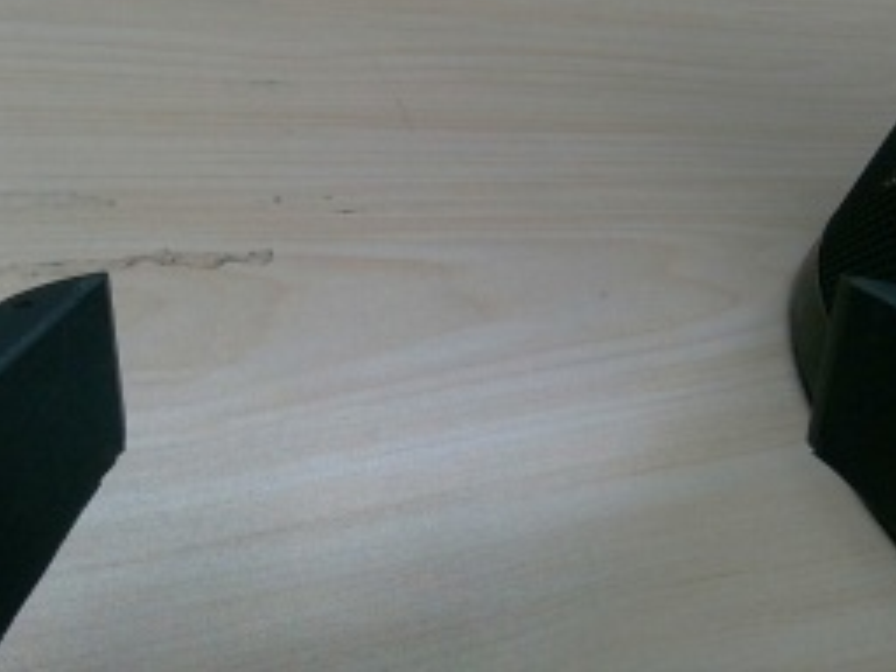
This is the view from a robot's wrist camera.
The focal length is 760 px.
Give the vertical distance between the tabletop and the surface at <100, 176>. Measured up from the tabletop, the surface at <100, 176> is at 0.0 in.
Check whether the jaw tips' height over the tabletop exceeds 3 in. No
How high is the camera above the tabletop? The lens's height over the tabletop is 5.5 in.
